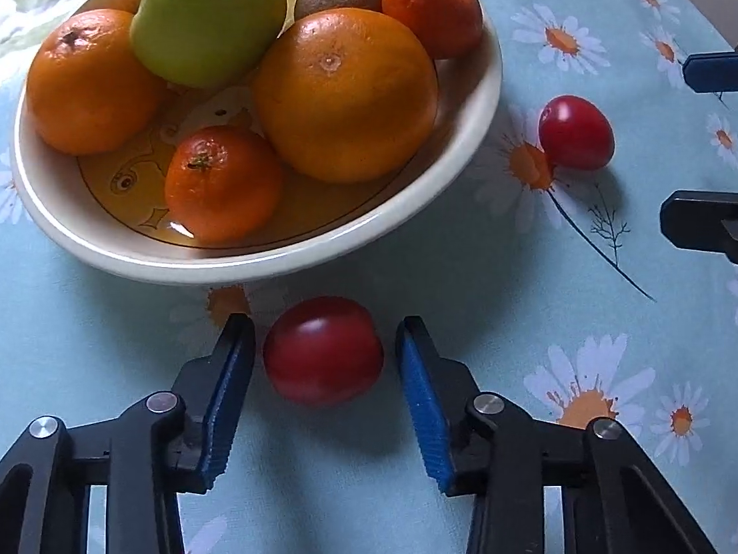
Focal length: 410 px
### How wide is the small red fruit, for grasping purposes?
1.3 inches, roughly.

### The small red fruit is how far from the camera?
Roughly 4.0 inches from the viewpoint.

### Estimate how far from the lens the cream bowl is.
It's roughly 4.5 inches from the lens.

